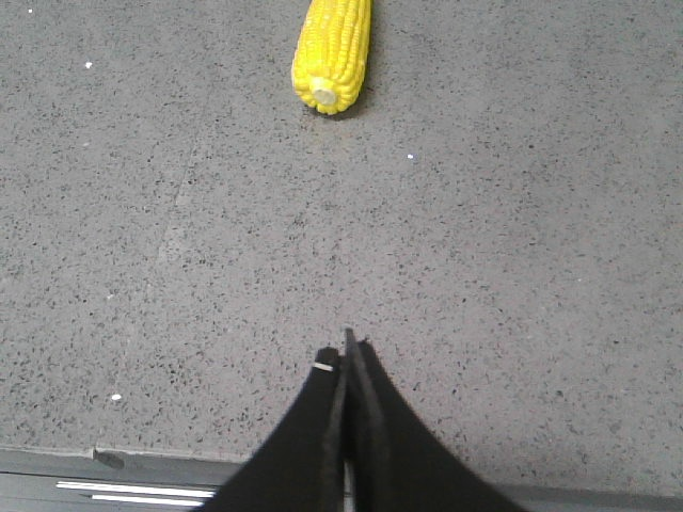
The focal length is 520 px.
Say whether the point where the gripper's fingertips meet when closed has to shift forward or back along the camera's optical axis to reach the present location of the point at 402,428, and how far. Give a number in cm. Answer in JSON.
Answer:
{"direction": "back", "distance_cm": 3.6}

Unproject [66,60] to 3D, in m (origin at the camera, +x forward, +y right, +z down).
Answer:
(0.438, -0.224, -0.151)

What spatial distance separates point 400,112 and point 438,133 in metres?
0.034

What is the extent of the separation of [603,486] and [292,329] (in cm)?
16.9

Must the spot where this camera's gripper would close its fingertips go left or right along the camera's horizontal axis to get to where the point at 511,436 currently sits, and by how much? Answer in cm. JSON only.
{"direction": "right", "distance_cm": 8.2}

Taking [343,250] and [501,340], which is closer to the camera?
[501,340]

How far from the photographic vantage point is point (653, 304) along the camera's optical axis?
294 millimetres

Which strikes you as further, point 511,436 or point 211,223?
point 211,223

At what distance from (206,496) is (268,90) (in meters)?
0.285

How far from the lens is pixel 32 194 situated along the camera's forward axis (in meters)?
0.358

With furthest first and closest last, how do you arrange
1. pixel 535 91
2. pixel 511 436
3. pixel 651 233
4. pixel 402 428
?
pixel 535 91 > pixel 651 233 > pixel 511 436 > pixel 402 428

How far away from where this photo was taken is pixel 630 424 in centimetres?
26.0

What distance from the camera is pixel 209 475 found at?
0.904 ft

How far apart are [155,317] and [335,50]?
214mm

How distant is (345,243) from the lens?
1.071ft

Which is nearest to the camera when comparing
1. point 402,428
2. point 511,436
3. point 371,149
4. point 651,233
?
point 402,428

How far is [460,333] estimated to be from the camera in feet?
0.951

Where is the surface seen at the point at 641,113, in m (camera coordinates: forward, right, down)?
(0.376, 0.216, -0.092)

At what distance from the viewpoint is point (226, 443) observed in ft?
0.865

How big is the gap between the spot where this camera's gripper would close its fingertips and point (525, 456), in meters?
0.177

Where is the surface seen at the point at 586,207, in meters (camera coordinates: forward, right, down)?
(0.333, 0.156, -0.023)

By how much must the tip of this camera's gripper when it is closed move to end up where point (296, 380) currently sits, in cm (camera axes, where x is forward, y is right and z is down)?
(16.3, -2.5, 4.1)

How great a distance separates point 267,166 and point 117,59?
0.589 ft

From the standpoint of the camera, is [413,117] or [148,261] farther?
[413,117]

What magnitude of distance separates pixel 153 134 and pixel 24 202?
0.316 ft

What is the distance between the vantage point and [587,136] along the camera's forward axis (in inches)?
14.44

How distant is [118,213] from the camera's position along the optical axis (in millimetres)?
347
